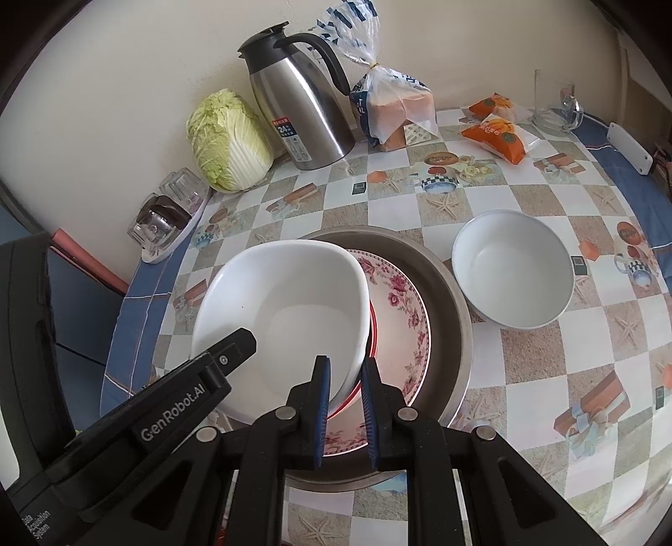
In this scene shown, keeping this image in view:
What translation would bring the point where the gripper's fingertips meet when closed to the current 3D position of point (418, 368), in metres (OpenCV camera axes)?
(0.053, 0.014, 0.041)

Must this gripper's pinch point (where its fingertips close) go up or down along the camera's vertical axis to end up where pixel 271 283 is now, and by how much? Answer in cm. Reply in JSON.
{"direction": "up", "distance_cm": 4.6}

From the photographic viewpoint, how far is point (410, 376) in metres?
0.18

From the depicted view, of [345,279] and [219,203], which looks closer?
[345,279]

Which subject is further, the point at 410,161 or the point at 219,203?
the point at 219,203

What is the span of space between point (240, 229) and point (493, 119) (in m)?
0.46

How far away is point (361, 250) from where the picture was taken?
0.746 feet

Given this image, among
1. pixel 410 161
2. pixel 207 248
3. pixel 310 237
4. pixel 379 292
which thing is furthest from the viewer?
pixel 207 248

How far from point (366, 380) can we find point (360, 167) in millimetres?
368

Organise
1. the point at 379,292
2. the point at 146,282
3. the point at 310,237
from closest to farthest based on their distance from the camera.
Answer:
the point at 379,292, the point at 310,237, the point at 146,282

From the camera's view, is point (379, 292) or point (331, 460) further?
point (379, 292)

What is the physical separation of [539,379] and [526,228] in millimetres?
140

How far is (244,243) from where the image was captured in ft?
1.29

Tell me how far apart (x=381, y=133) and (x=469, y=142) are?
0.15 m

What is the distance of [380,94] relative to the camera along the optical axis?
0.936 feet

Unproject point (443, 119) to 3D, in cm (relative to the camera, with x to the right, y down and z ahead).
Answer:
(19.6, -33.7, 37.7)

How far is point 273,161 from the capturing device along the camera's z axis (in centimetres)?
47.7

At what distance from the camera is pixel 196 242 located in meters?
0.47

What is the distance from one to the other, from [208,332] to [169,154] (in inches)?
26.36

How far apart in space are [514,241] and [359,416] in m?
0.21

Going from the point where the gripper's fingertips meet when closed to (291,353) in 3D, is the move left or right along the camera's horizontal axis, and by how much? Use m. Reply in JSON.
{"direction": "left", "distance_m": 0.035}

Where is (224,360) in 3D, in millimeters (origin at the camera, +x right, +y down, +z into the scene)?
(-64, 35, 129)

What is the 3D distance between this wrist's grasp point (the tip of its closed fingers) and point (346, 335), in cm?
3.4

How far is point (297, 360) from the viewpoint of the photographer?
0.557 ft

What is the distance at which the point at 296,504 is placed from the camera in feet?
0.62

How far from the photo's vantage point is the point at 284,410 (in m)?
0.08

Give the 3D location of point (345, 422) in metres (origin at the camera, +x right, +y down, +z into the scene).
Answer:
(0.004, 0.099, 0.185)
